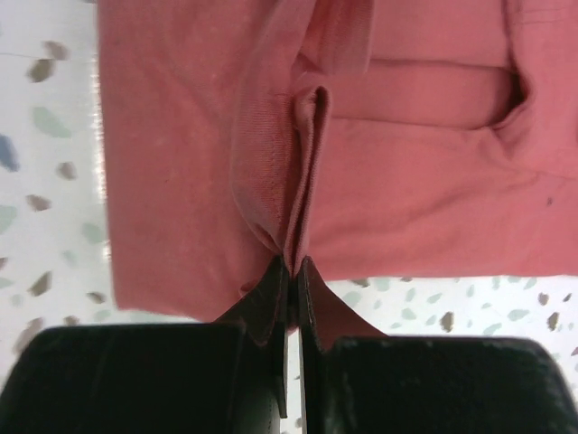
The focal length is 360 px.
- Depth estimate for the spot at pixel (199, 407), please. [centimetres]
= 3.0
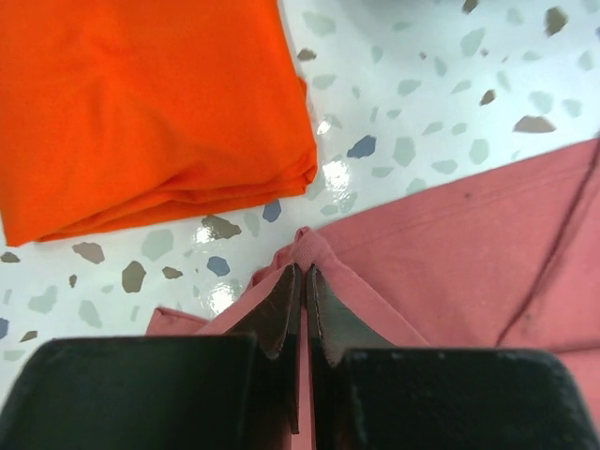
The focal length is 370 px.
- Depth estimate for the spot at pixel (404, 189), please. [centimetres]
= 24.6
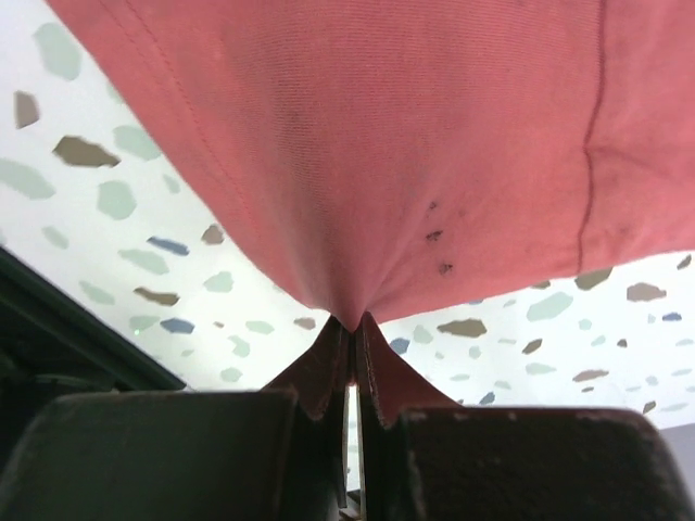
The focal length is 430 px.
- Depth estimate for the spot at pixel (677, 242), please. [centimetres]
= 18.4
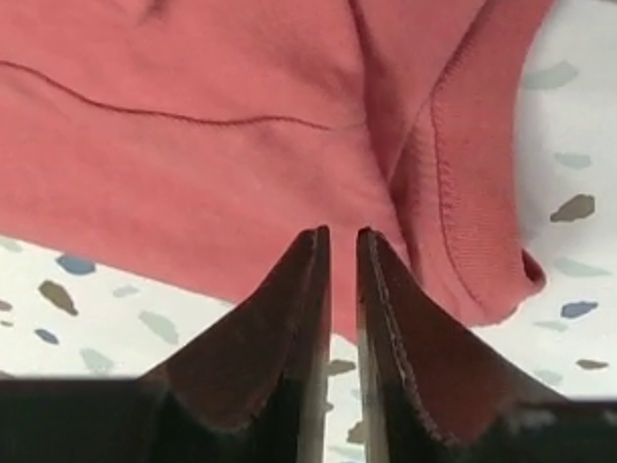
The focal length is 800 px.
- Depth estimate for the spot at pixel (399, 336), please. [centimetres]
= 9.5
